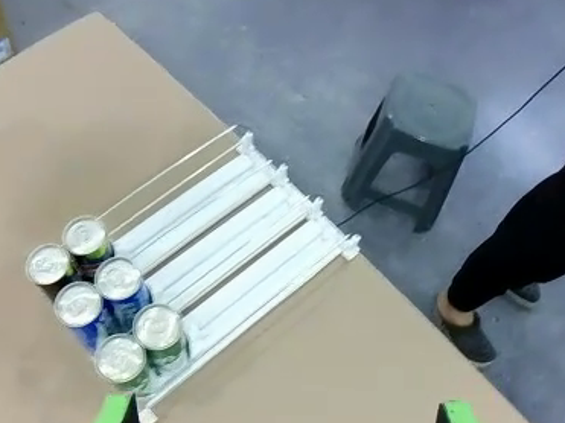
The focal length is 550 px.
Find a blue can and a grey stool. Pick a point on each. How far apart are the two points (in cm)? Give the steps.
Blue can: pixel (121, 286), depth ~ 57.9 cm
Grey stool: pixel (425, 116), depth ~ 149.7 cm
Difference in the image plane ~ 74.3 cm
Depth difference = 149.7 - 57.9 = 91.8 cm
Total distance = sqrt(difference in the image plane**2 + depth difference**2) = sqrt(74.3**2 + 91.8**2) = 118.1 cm
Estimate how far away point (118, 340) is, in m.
0.56
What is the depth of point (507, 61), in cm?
222.2
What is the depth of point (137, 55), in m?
0.90
